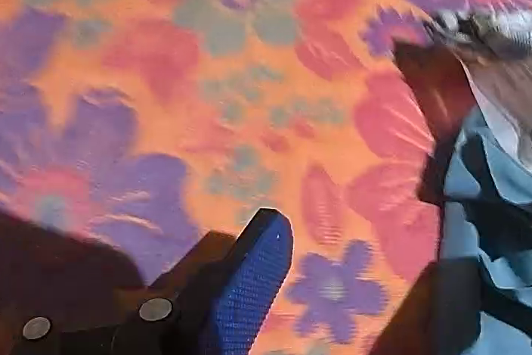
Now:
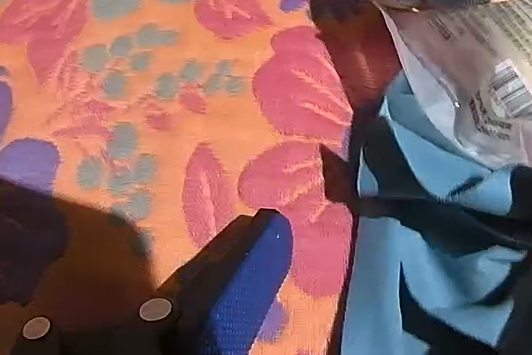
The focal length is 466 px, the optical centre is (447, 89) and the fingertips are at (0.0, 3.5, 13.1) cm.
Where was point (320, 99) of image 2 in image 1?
[407, 130]
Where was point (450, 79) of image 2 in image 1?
[514, 115]
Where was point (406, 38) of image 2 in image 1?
[480, 85]
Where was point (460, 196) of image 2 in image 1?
[525, 205]
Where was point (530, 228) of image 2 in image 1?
out of view
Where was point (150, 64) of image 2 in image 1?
[262, 97]
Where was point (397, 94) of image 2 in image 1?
[472, 127]
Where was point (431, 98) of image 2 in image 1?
[500, 129]
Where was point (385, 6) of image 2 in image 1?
[463, 59]
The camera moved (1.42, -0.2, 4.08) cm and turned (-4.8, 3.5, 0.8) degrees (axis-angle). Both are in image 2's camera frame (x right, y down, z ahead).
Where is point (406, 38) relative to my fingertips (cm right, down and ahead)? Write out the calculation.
Same point in image 1: (480, 85)
Lens distortion: small
Without the rotation = (480, 85) rotated by (4.8, -3.5, -0.8) degrees = (451, 46)
Shift in x = 451 - 406 = 45 px
Pixels from centre = 451 - 447 = 4 px
Depth = (focal length * move right - pixels from centre * move ahead) / shift = (466 * 1.42 - 4 * 4.08) / 45 = (661.72 - 16.32) / 45 = 645.4 / 45 = 14.3 cm
Right of the camera = (x - centre x) * depth / focal length = (406 - 447) * 14.3 / 466 = -1.3 cm
Down from the camera = (y - centre y) * depth / focal length = (38 - 89) * 14.3 / 466 = -1.6 cm
From the fingertips = (right, down, depth) - fingertips = (-1.3, -1.6, 14.3) - (0.0, 3.5, 13.1) = (-1.3, -5.1, 1.2) cm
Would closing now pinch that exact spot? no
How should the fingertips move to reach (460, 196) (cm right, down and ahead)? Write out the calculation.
Same point in image 1: (525, 205)
Lens distortion: too large to triangulate
Estimated depth: about 11.8 cm
Right of the camera = (x - centre x) * depth / focal length = (460 - 447) * 11.8 / 466 = 0.3 cm
Down from the camera = (y - centre y) * depth / focal length = (196 - 89) * 11.8 / 466 = 2.7 cm
From the fingertips = (right, down, depth) - fingertips = (0.3, 2.7, 11.8) - (0.0, 3.5, 13.1) = (0.3, -0.8, -1.3) cm
Would closing now pinch that exact spot? maybe
